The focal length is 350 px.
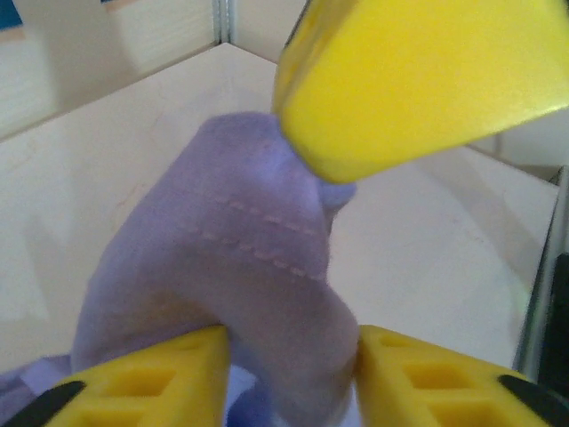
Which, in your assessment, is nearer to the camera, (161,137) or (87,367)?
(87,367)

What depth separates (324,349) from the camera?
7.8cm

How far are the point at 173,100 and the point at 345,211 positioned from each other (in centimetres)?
36.5

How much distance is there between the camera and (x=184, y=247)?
7.0 centimetres

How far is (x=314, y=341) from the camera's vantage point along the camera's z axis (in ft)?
0.253

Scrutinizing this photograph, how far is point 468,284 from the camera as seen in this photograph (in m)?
0.413

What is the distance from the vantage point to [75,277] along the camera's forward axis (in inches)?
14.85

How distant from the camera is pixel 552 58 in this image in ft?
0.136

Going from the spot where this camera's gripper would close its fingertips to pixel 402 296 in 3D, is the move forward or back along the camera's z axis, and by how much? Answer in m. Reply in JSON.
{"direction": "forward", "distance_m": 0.301}

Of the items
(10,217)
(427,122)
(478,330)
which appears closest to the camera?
(427,122)

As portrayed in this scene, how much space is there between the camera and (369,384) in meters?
0.078

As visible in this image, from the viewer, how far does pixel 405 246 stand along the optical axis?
17.39 inches

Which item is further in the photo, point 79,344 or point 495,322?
point 495,322

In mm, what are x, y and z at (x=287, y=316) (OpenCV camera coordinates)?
(1, 22, 75)

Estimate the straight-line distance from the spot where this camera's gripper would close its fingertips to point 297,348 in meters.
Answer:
0.016

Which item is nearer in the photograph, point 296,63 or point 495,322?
point 296,63

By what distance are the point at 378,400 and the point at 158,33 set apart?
29.61 inches

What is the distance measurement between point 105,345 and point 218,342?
0.029 meters

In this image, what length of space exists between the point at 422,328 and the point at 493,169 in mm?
330

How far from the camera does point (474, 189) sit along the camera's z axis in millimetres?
522

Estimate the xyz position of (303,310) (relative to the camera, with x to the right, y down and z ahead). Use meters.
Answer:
(0.004, 0.021, 0.074)

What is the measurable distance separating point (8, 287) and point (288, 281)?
0.417m

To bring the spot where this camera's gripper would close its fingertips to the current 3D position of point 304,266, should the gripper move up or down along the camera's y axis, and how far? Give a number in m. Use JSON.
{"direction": "up", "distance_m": 0.024}

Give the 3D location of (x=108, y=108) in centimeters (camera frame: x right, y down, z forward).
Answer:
(-29.5, -17.6, 58.1)

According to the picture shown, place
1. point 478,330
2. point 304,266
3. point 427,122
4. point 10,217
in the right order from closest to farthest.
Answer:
point 427,122, point 304,266, point 478,330, point 10,217

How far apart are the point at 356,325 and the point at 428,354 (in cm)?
1.7

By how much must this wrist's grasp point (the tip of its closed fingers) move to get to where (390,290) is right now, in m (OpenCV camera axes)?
(0.119, 0.053, 0.305)
